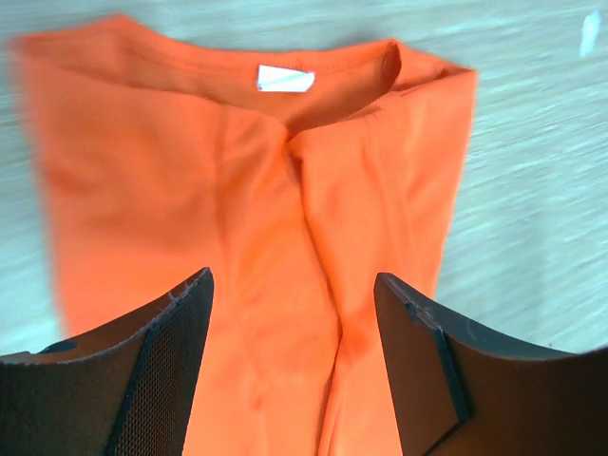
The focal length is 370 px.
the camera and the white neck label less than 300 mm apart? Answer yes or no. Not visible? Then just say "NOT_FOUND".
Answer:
yes
